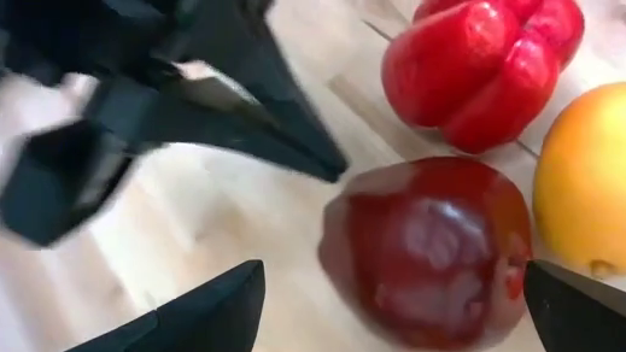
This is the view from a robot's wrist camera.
Operator: Suppose the picture is spun 180°: on which side of the red pepper at pixel (478, 59) does the yellow fruit at pixel (622, 174) land, right or left?
A: left
B: right
Robot: A
Operator: If a person described the yellow fruit at pixel (622, 174) as being to the left of the red pepper at pixel (478, 59) here, did they make an error?
A: no
B: yes
Robot: B
